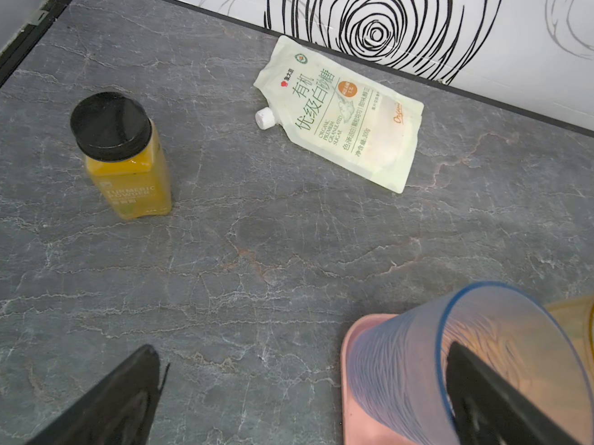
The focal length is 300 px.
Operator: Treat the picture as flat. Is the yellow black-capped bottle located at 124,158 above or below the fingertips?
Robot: above
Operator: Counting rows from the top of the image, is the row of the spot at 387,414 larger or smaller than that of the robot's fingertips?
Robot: larger
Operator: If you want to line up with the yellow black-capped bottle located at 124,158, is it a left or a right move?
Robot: left
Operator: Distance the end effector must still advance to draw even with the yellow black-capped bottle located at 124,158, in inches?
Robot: 4.8 in
